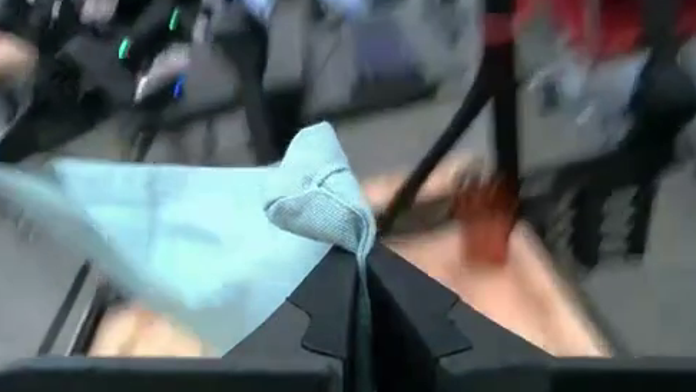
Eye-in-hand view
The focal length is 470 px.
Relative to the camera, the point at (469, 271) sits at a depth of 0.7 metres.
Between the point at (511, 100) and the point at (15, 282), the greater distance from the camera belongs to the point at (15, 282).
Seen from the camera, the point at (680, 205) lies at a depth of 1.7 metres.
